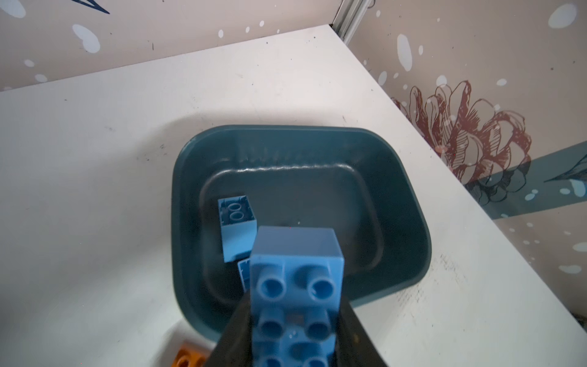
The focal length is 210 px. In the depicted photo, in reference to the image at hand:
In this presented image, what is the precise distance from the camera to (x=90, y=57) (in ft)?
0.795

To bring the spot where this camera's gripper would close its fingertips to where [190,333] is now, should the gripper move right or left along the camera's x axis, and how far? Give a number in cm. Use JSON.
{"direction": "left", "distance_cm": 8.8}

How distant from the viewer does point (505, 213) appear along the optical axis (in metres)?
0.406

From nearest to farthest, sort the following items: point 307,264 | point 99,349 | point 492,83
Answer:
point 307,264 → point 99,349 → point 492,83

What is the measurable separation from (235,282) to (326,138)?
6.76 inches

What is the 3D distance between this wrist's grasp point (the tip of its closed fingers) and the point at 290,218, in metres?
0.150

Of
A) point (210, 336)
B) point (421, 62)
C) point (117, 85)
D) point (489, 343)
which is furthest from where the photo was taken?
point (421, 62)

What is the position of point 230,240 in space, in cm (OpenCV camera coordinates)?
(-5.6, 5.2, 18.6)

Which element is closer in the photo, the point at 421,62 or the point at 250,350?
the point at 250,350

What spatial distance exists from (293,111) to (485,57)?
0.319 metres

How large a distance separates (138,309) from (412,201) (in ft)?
0.937

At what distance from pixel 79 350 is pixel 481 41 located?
0.587 m

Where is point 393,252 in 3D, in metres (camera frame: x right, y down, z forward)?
(0.122, 0.083, 0.248)

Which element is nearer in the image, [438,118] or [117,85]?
[117,85]

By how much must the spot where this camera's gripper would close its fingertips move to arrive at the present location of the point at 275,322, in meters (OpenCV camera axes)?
(-0.005, -0.003, -0.021)

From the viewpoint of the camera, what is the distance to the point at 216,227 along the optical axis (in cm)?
21.3

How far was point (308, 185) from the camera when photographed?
0.881ft

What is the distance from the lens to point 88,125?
0.216 meters

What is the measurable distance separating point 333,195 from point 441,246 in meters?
0.188

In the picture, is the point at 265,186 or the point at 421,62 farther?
the point at 421,62

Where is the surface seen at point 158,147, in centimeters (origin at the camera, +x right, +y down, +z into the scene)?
(-14.9, -3.2, 23.0)

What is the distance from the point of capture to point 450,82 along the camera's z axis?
1.240ft

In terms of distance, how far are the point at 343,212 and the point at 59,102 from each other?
337mm

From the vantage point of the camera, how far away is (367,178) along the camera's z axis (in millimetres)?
289

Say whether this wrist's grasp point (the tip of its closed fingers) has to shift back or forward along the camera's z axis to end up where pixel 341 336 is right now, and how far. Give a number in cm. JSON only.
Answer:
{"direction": "back", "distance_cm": 2.2}

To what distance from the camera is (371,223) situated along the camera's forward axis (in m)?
0.279

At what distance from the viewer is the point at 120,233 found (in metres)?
0.190
